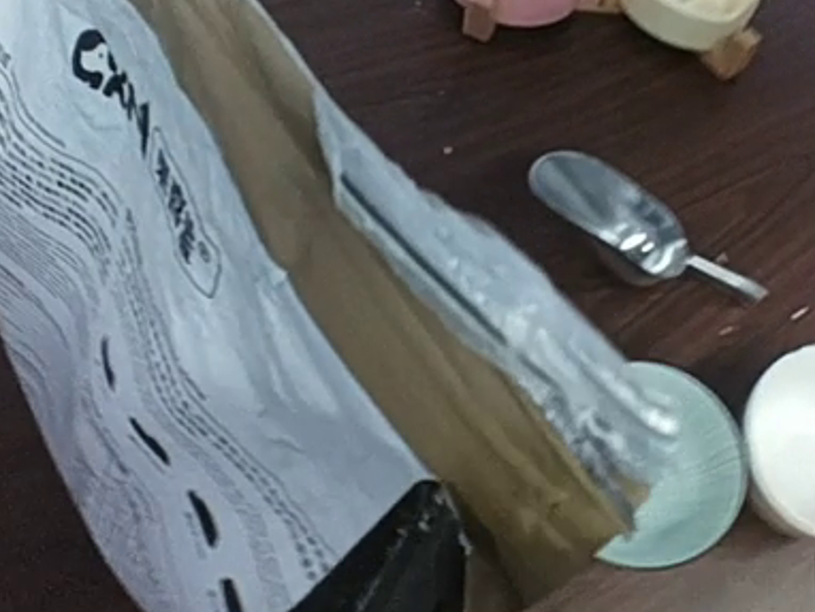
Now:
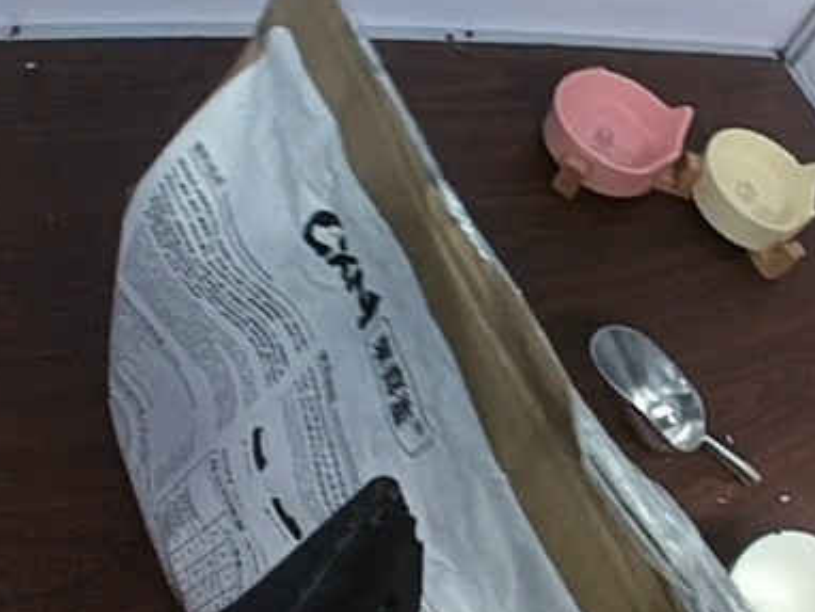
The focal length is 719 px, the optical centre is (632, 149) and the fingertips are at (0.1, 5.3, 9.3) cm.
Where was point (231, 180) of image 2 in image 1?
[14, 51]
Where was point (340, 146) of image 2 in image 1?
out of view
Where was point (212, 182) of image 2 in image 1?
out of view
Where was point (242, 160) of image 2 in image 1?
[22, 25]
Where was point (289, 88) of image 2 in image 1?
out of view
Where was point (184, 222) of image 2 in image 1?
out of view
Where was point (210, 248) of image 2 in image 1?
[7, 137]
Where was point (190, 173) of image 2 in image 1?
out of view
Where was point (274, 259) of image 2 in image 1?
[57, 116]
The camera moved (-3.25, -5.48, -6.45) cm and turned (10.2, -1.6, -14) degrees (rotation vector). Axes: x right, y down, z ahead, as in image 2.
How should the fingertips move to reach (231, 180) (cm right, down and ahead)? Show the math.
Match in image 1: (14, 51)
Lens distortion: too large to triangulate
Depth: about 22.1 cm
Right of the camera: about -13.8 cm
Down from the camera: about 1.1 cm
From the fingertips = (right, down, depth) - fingertips = (-13.8, 1.1, 22.1) - (0.1, 5.3, 9.3) = (-13.9, -4.2, 12.8) cm
Would closing now pinch that exact spot? no
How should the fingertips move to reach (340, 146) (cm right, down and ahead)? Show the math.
Match in image 1: out of view, so can't triangulate
Depth: about 20.9 cm
Right of the camera: about -9.0 cm
Down from the camera: about -0.1 cm
From the fingertips = (right, down, depth) - fingertips = (-9.0, -0.1, 20.9) - (0.1, 5.3, 9.3) = (-9.1, -5.4, 11.6) cm
Would closing now pinch that exact spot? no
